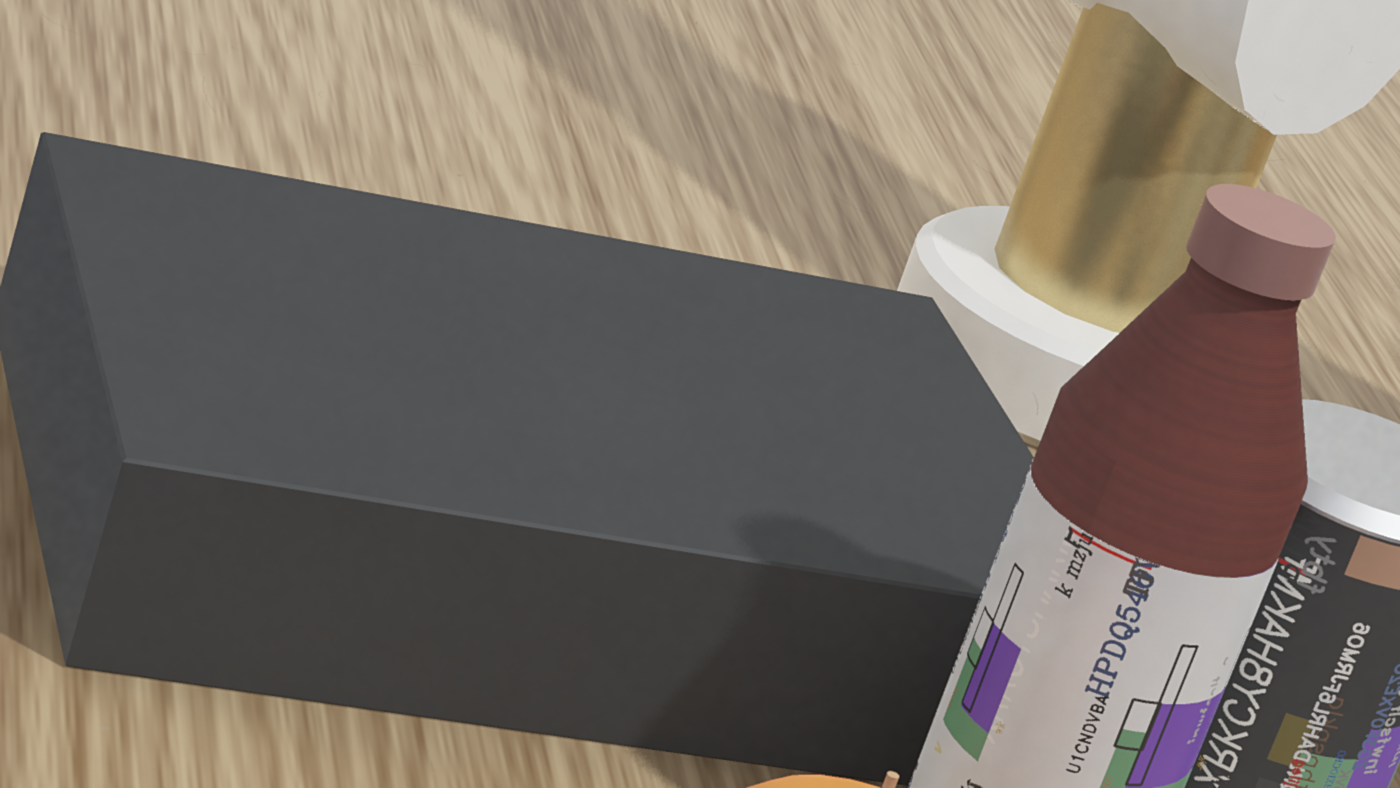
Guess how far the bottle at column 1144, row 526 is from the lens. approx. 0.92m
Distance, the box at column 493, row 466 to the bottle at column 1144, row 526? approx. 0.16m
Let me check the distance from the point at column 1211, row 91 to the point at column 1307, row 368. approx. 0.18m
